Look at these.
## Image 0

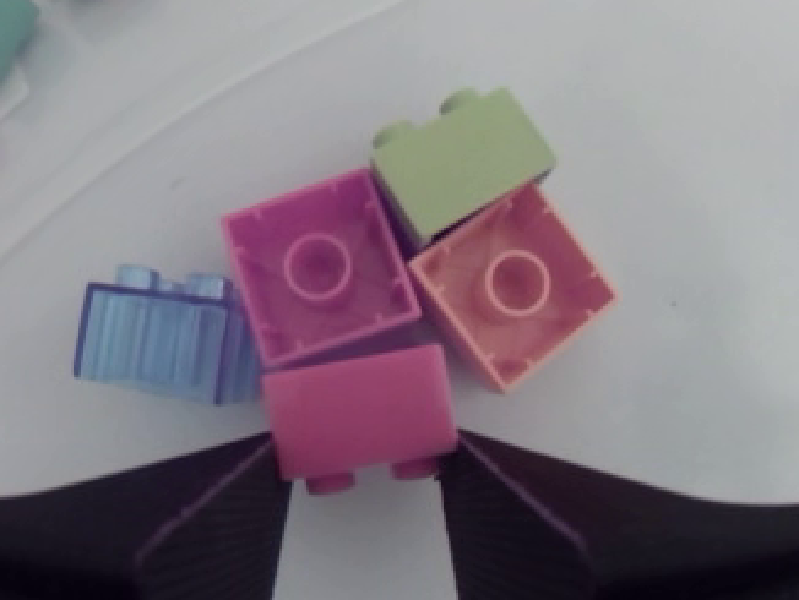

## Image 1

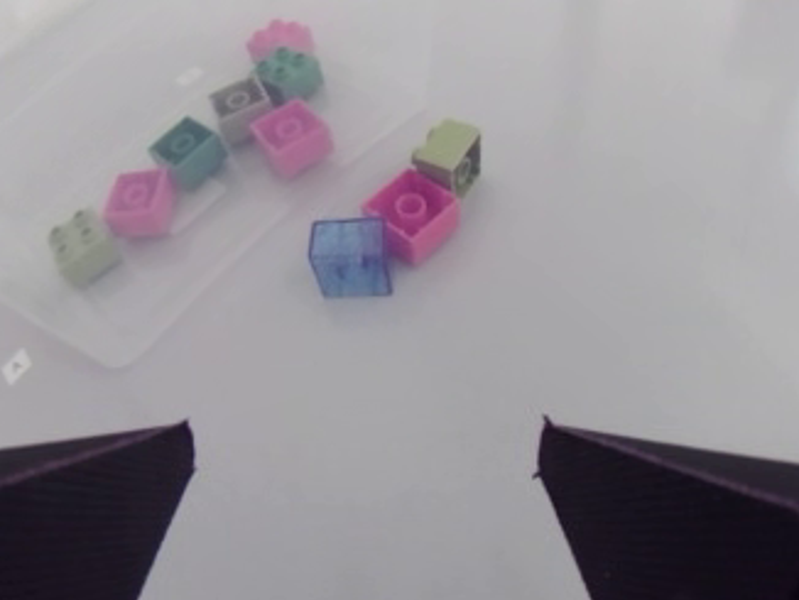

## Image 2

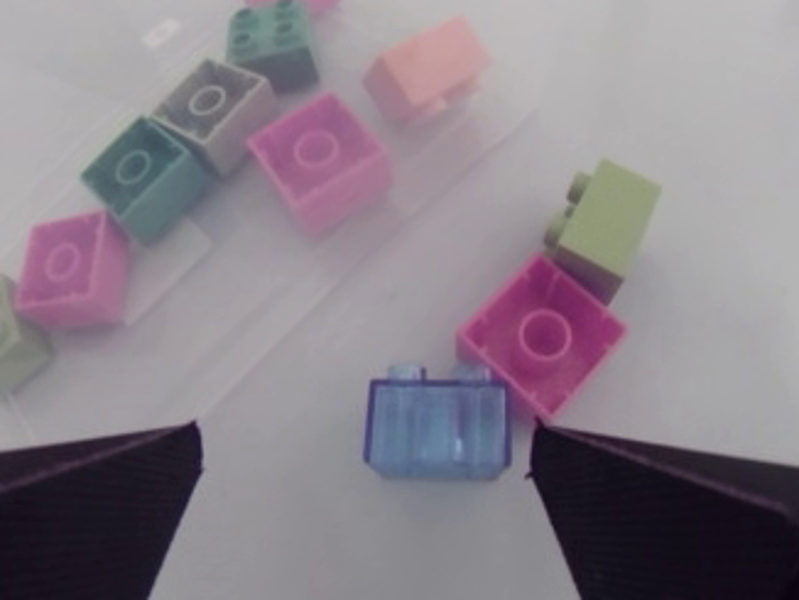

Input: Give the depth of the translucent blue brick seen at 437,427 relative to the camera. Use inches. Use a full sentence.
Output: The distance from the camera to the translucent blue brick seen at 437,427 is 4.6 in.
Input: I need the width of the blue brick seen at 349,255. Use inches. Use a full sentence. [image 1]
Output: The breadth of the blue brick seen at 349,255 is about 1.3 in.
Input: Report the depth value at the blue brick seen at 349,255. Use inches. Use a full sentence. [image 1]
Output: Measured from the camera, the blue brick seen at 349,255 is 8.9 in away.
